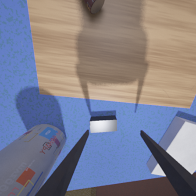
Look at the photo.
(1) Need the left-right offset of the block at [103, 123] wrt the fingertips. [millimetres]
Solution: left 18 mm
